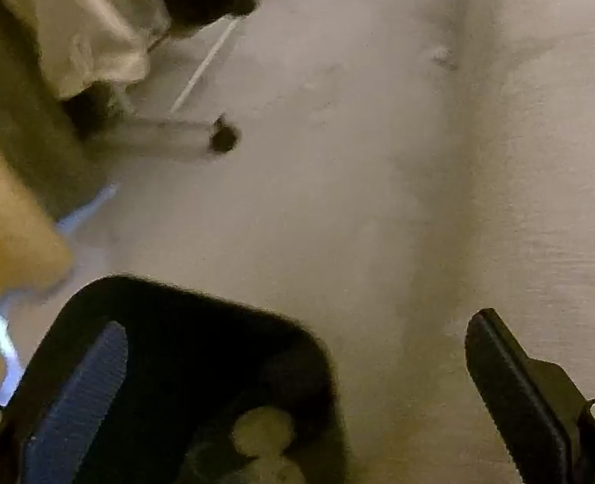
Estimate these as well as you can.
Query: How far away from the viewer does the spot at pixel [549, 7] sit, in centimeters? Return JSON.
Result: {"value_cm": 21.8}
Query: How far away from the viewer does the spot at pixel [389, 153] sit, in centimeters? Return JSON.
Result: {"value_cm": 73.4}
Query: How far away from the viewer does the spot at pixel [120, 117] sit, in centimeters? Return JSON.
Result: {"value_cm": 81.5}
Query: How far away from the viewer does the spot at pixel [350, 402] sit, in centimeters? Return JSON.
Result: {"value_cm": 53.3}
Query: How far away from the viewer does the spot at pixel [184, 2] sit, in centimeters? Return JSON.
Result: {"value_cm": 52.4}
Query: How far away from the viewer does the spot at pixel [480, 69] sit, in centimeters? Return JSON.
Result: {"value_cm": 24.7}
